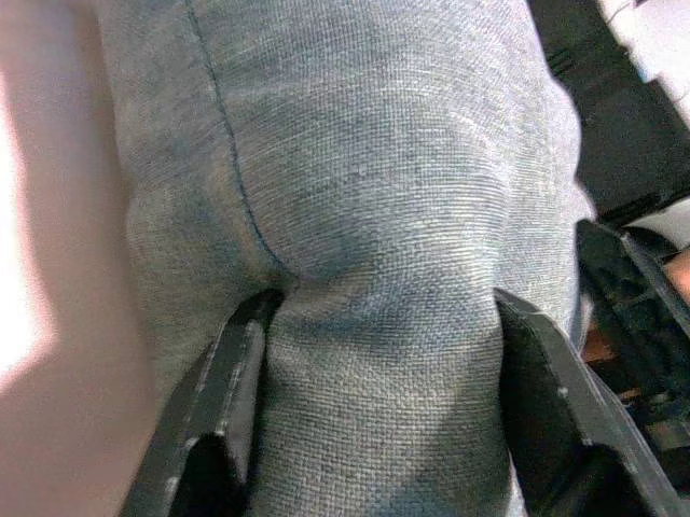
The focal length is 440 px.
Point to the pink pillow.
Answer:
[43, 270]

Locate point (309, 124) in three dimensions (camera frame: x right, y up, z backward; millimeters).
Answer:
(-7, 25, -84)

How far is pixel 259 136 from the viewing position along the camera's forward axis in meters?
0.089

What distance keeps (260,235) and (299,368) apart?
0.093ft

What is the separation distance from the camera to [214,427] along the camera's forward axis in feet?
0.208

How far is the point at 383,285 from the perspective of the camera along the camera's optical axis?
7.9 cm

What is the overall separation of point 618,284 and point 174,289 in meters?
0.140

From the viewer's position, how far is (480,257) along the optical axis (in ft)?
0.281

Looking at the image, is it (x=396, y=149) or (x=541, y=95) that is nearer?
(x=396, y=149)

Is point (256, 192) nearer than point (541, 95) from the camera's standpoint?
Yes

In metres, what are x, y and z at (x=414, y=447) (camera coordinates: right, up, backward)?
(0.012, -0.033, -0.076)

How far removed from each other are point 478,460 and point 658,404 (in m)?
0.098

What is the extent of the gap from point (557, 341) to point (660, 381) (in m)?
0.092

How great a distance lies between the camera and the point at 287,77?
3.46 inches

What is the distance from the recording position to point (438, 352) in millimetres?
81

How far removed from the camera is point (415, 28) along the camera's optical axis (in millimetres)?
89

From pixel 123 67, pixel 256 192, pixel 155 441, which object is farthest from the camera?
pixel 123 67

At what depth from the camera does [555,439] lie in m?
0.069
